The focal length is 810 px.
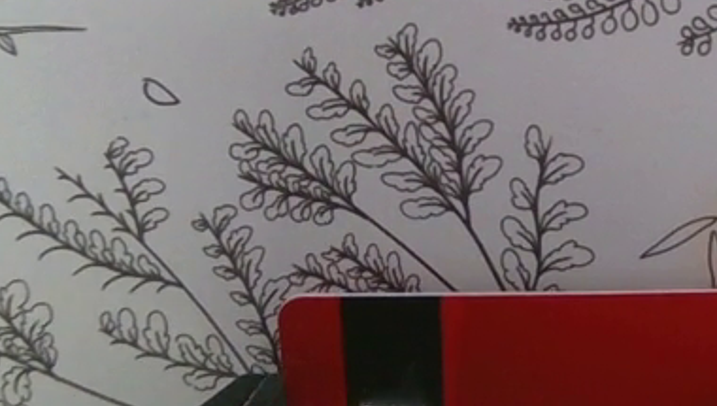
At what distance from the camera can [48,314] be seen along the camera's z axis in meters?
0.106

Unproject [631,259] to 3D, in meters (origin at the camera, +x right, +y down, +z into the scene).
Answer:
(0.031, 0.007, 0.089)

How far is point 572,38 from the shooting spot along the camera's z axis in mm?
83

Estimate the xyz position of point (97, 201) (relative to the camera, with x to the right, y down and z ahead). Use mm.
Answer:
(-29, -1, 100)

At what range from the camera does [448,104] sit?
88 millimetres

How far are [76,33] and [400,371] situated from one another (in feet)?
0.170

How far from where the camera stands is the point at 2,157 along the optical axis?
0.100 metres

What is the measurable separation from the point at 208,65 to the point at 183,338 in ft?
0.109

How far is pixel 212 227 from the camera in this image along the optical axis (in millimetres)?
98

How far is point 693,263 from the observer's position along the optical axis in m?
0.088

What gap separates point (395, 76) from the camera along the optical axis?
0.289ft

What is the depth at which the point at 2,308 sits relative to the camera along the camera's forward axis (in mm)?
107

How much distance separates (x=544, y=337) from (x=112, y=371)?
52 millimetres

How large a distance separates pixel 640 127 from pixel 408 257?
0.030 meters

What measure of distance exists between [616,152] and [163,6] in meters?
0.051

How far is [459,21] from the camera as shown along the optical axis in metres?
0.085

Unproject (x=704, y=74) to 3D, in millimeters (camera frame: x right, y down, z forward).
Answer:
(37, -14, 81)

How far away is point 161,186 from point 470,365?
41 millimetres
